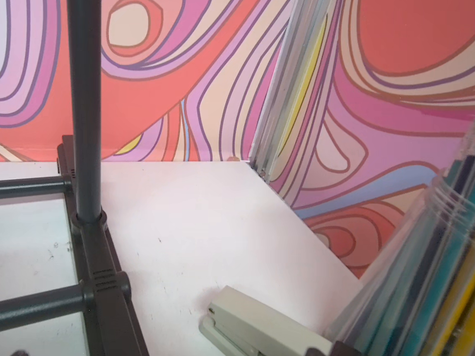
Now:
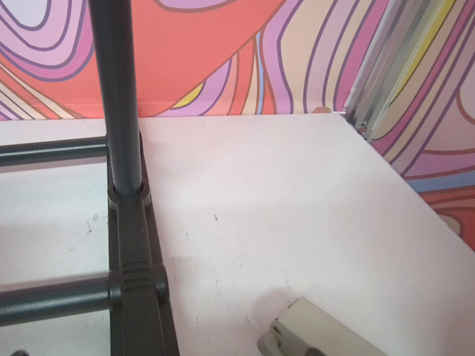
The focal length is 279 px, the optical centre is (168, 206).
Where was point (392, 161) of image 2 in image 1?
[284, 197]
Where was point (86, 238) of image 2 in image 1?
[49, 262]
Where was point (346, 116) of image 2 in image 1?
[250, 164]
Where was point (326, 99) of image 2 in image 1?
[235, 150]
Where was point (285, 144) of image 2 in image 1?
[208, 184]
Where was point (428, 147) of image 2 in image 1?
[303, 186]
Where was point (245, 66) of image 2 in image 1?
[174, 123]
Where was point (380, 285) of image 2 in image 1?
[279, 279]
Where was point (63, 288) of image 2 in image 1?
[42, 295]
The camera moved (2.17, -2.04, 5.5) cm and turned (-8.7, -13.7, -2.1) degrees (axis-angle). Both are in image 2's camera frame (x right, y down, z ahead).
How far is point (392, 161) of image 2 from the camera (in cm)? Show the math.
In image 1: (284, 197)
Lens distortion: small
Corrected for the turn = (284, 197) rotated by (8.7, 13.7, 2.1) degrees = (377, 156)
Disparity in x = 377 - 392 = -15 px
Pixels from centre = 377 - 168 = 209 px
Depth = (focal length × move right - pixels from centre × move ahead) / disparity = (279 × 2.17 - 209 × 5.5) / (-15) = (605.43 - 1149.5) / (-15) = -544.07 / (-15) = 36.3 cm
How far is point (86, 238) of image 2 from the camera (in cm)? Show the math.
In image 1: (49, 262)
Lens distortion: small
Corrected for the turn = (49, 262) rotated by (8.7, 13.7, 2.1) degrees = (122, 214)
Disparity in x = 122 - 86 = 36 px
Pixels from centre = 122 - 168 = -46 px
Depth = (focal length × move right - pixels from centre × move ahead) / disparity = (279 × 2.17 - (-46) × 5.5) / 36 = (605.43 - (-253)) / 36 = 858.43 / 36 = 23.8 cm
